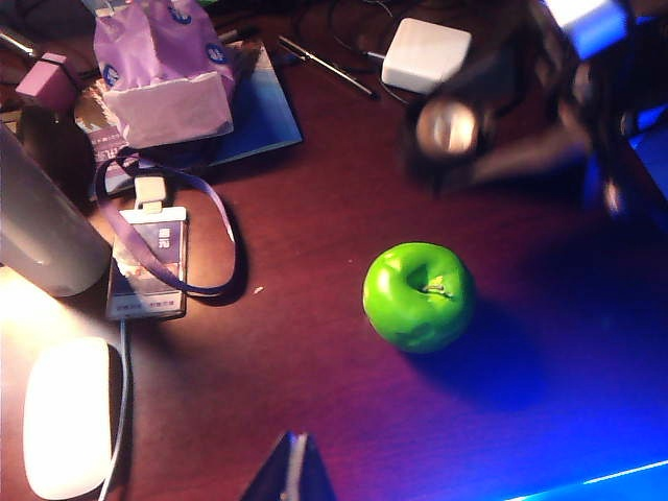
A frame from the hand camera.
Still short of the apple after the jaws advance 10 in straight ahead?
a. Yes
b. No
b.
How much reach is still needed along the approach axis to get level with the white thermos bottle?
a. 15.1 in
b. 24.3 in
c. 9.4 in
c.
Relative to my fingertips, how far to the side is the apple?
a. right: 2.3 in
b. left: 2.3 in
a.
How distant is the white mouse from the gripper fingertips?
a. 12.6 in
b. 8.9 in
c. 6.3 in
a.
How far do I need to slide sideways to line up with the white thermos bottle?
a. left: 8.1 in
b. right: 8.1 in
a.
